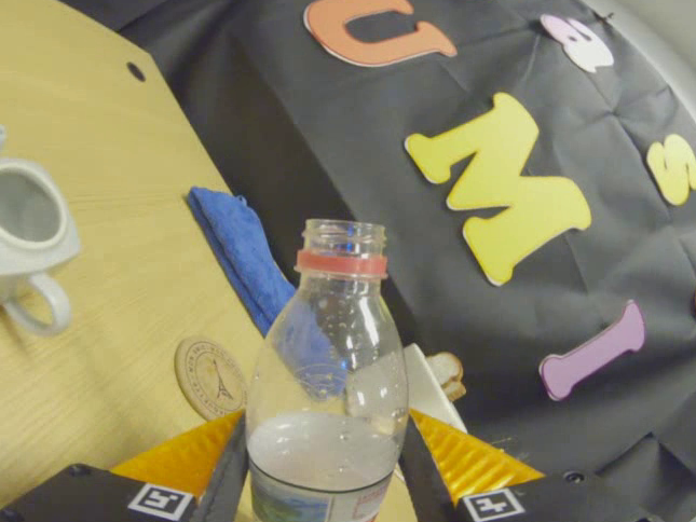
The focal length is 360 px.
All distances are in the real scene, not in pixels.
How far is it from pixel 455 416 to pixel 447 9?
104.4 centimetres

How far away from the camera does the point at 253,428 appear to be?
11.0cm

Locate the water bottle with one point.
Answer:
[328,404]

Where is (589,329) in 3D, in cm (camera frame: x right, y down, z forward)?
(54.2, 17.1, 62.9)

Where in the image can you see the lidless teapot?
[0, 238]

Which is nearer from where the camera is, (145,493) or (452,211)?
(145,493)

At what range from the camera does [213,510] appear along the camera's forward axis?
67mm

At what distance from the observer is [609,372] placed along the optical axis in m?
0.612

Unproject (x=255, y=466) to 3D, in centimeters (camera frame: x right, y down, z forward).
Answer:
(-3.3, 8.5, 10.3)

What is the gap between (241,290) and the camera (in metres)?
0.430

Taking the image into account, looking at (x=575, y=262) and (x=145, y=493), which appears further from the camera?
(x=575, y=262)

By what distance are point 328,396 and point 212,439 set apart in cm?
5.1

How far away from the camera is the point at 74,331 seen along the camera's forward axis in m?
0.172

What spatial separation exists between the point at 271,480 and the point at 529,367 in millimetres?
703

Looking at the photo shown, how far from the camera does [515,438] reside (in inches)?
25.10

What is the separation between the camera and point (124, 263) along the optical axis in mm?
262

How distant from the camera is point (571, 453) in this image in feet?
1.981

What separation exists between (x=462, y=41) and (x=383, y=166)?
45.3cm

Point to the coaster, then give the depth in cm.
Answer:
(208, 378), 27.1 cm
